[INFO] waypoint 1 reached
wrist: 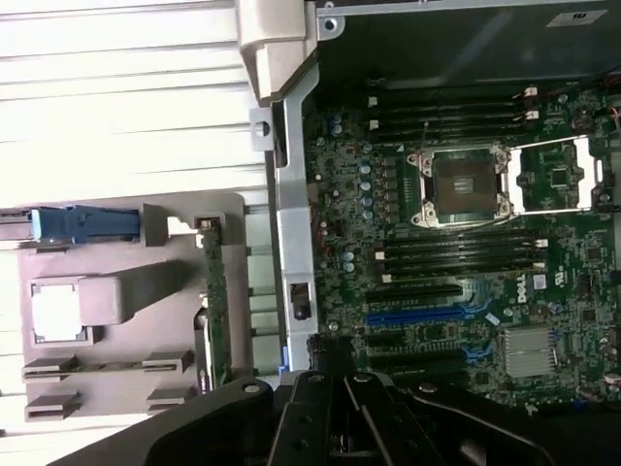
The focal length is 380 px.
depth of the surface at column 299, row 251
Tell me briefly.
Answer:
Close to 8.0 inches.
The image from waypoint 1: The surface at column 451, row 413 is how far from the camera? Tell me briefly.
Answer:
Roughly 3.7 inches from the viewpoint.
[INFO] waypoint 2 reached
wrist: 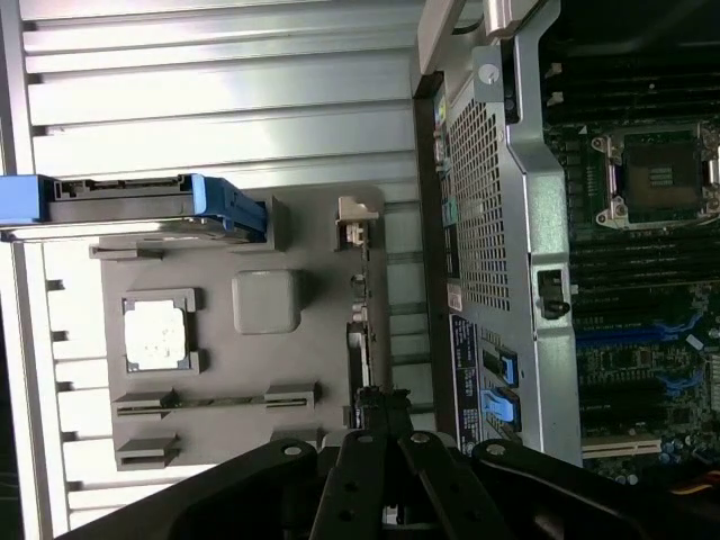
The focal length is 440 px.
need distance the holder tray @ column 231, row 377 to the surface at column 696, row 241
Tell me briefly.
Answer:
Approximately 14.5 inches.
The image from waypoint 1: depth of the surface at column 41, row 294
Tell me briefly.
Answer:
About 13.8 inches from the camera.
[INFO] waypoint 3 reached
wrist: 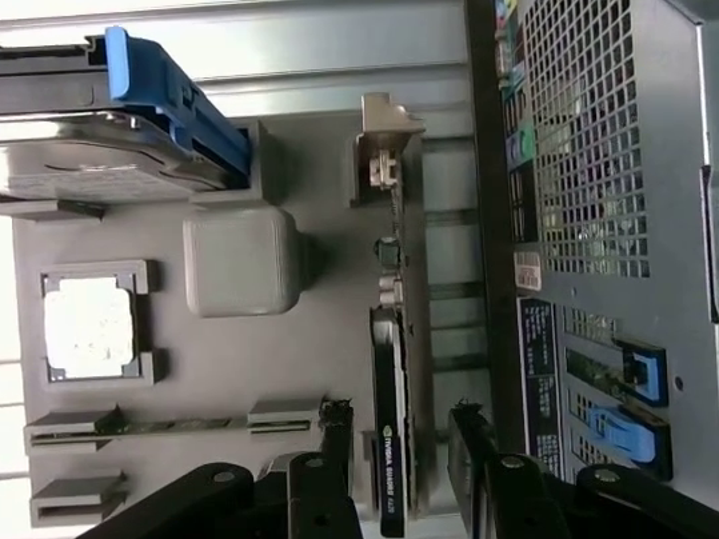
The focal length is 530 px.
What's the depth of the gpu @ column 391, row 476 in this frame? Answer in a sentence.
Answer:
I'd estimate 8.4 inches.
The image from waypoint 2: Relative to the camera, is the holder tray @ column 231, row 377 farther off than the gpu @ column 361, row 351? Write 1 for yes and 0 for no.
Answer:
1
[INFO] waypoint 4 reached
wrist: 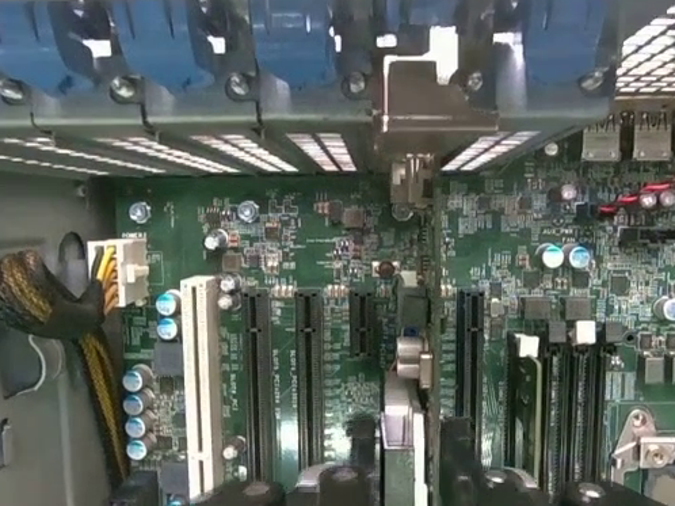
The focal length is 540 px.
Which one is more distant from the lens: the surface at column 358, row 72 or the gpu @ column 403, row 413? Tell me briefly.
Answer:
The gpu @ column 403, row 413, by depth.
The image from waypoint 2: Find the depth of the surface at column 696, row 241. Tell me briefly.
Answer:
Looks like 13.0 inches.
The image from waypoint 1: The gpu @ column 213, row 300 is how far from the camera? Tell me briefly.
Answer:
11.8 inches, roughly.
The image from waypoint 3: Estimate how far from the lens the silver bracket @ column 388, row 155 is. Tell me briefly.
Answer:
Looks like 7.9 inches.
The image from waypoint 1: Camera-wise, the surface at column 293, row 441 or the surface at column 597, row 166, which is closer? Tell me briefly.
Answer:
Should be the surface at column 293, row 441.
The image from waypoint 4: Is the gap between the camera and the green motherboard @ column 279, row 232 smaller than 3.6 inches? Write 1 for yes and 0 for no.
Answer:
0
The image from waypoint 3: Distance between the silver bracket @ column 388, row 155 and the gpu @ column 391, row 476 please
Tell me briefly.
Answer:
Approximately 5.1 inches.
